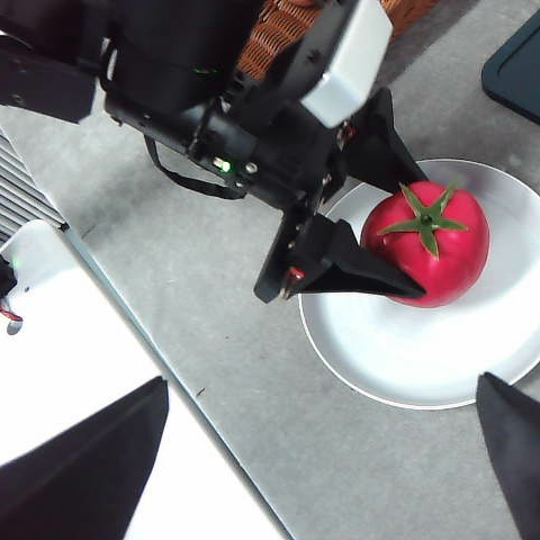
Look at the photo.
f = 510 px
<question>Looking at the picture, is the plate near (410,357) to the right or to the left of the fingertips?</question>
<answer>right</answer>
<question>Hey, the gripper's getting a bit close to the tomato near (430,230) — which way should it scoot sideways to back off?</question>
<answer>left</answer>
<question>The tomato near (430,230) doesn't move. Which direction in the frame, up or down, does the plate near (410,357) have to travel to reach it?</question>
<answer>up</answer>
